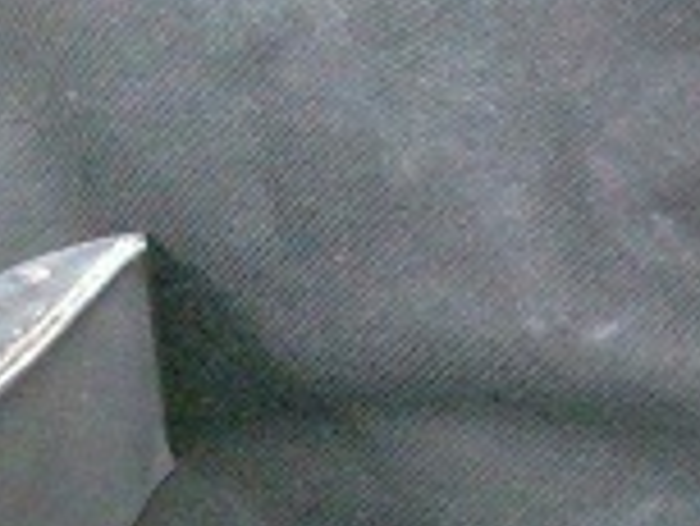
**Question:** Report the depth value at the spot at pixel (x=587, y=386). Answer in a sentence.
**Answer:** The camera sees the spot at pixel (x=587, y=386) at a depth of 9.0 centimetres.

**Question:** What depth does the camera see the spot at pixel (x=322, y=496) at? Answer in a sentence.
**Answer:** The range from the camera to the spot at pixel (x=322, y=496) is 9.7 centimetres.

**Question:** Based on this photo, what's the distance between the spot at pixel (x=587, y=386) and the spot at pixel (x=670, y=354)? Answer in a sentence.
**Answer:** The direct distance between the spot at pixel (x=587, y=386) and the spot at pixel (x=670, y=354) works out to 0.8 centimetres.

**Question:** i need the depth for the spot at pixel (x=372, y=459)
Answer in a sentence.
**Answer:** The distance between the lens and the spot at pixel (x=372, y=459) is 9.6 centimetres.

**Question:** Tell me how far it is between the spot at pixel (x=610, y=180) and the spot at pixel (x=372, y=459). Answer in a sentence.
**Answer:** A string stretched from the spot at pixel (x=610, y=180) to the spot at pixel (x=372, y=459) would measure 3.6 centimetres.

